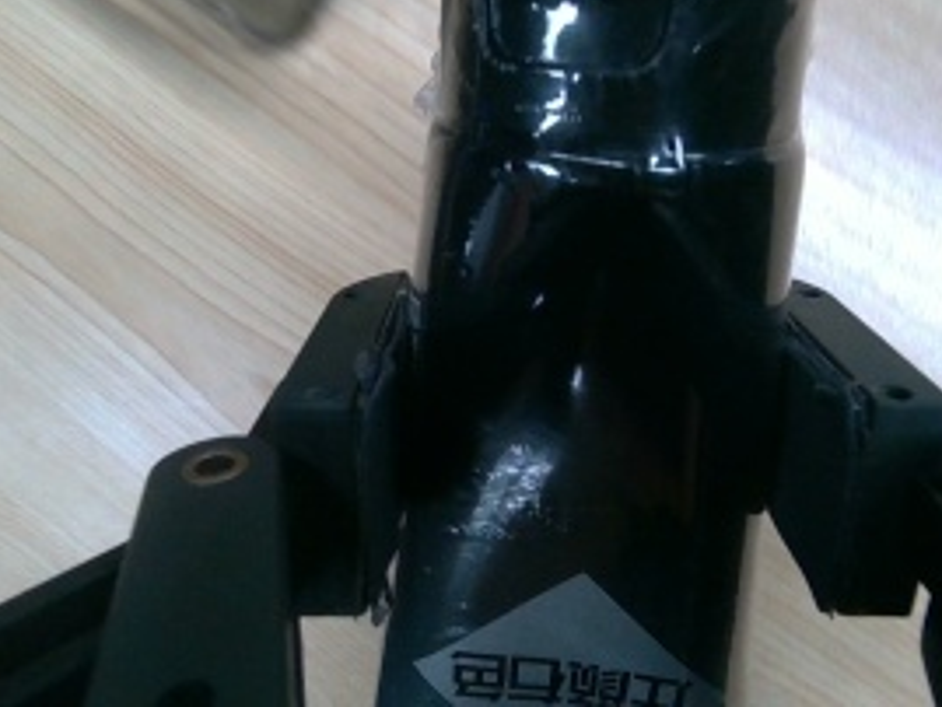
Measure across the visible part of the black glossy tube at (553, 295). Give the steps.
Actual size ≈ 3.6 cm
Opposite edges: (418, 284), (774, 315)
Size in pixels = √((774 − 418)² + (315 − 284)²) = 357 px
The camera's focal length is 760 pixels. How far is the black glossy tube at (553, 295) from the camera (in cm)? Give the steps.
Distance = focal length × actual size / size in pixels = 760 × 3.6 / 357 = 7.7 cm
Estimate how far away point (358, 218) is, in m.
0.189
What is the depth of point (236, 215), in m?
0.194
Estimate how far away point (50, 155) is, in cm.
20.2
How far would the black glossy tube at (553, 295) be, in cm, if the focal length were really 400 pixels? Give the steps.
Distance = focal length × actual size / size in pixels = 400 × 3.6 / 357 = 4.0 cm
